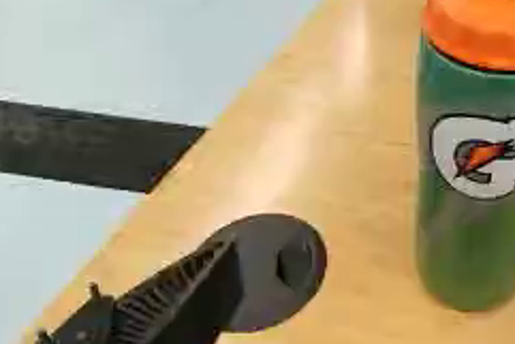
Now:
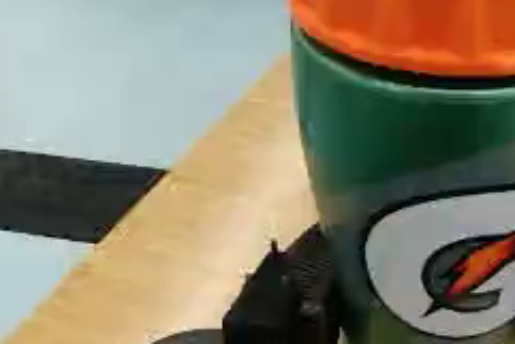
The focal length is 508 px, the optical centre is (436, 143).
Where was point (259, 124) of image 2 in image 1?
[296, 72]
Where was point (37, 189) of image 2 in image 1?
[72, 142]
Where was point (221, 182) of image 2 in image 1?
[271, 115]
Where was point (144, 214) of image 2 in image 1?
[214, 138]
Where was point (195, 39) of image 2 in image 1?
[210, 3]
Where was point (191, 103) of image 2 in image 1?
[209, 64]
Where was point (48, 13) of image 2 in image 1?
out of view
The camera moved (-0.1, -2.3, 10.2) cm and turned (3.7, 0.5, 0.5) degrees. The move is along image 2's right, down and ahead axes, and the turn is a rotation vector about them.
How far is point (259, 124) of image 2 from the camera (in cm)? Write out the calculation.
Match in image 1: (296, 72)
Lens distortion: small
With the camera's turn undone = (296, 72) rotated by (-3.7, -0.5, -0.5) degrees = (292, 106)
Parallax in x = 292 - 259 = 33 px
Pixels from centre = 292 - 436 = -144 px
Depth = (focal length * move right - pixels from centre * move ahead) / parallax = (508 * (-0.1) - (-144) * 10.2) / 33 = (-50.8 - (-1468.8)) / 33 = 1418 / 33 = 43.0 cm
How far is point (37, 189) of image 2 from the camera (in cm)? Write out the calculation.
Match in image 1: (72, 142)
Lens distortion: small
With the camera's turn undone = (72, 142) rotated by (-3.7, -0.5, -0.5) degrees = (65, 178)
Parallax in x = 65 - 37 = 28 px
Pixels from centre = 65 - 436 = -371 px
Depth = (focal length * move right - pixels from centre * move ahead) / parallax = (508 * (-0.1) - (-371) * 10.2) / 28 = (-50.8 - (-3784.2)) / 28 = 3733.4 / 28 = 133.3 cm
